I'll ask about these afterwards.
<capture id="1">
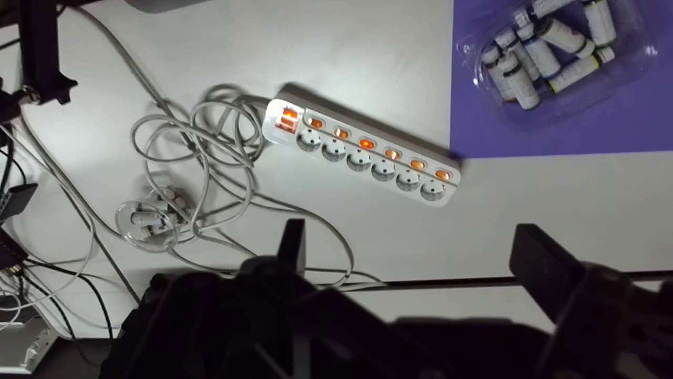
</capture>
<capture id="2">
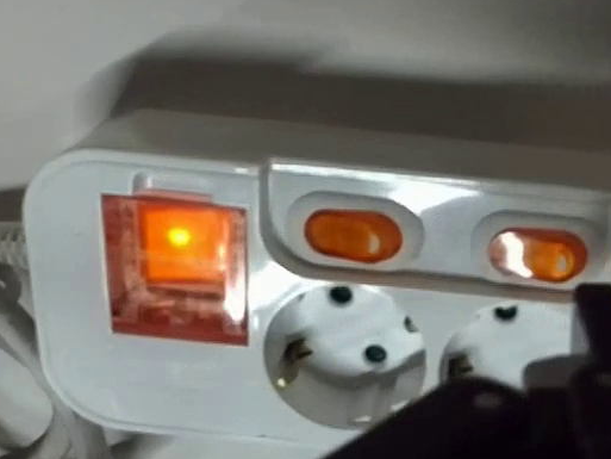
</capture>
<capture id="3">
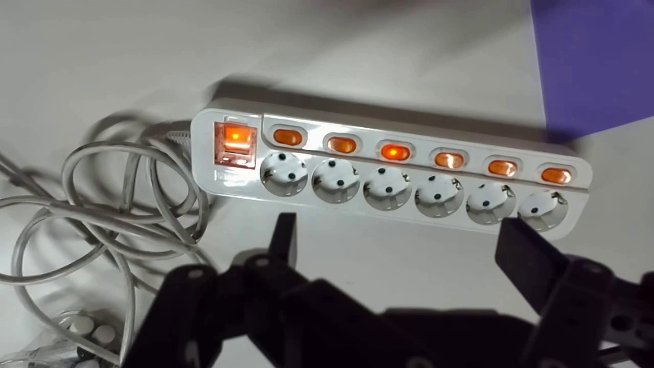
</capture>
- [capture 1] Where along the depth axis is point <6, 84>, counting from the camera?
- 65.9 cm.
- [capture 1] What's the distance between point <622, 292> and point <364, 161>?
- 50.9 cm.
